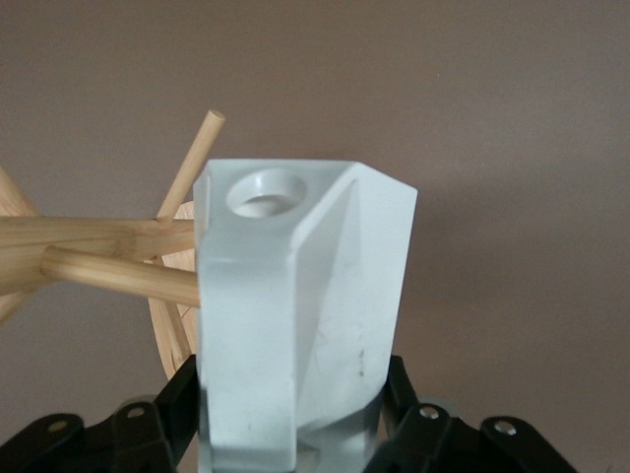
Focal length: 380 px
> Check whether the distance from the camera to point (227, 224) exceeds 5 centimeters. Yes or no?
Yes
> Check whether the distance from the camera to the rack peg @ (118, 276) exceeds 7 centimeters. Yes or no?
Yes
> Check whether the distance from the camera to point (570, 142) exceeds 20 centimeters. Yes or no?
Yes
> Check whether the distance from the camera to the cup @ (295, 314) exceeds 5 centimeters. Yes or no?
Yes
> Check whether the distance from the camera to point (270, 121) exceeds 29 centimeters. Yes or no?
Yes
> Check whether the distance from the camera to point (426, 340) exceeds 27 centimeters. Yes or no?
Yes
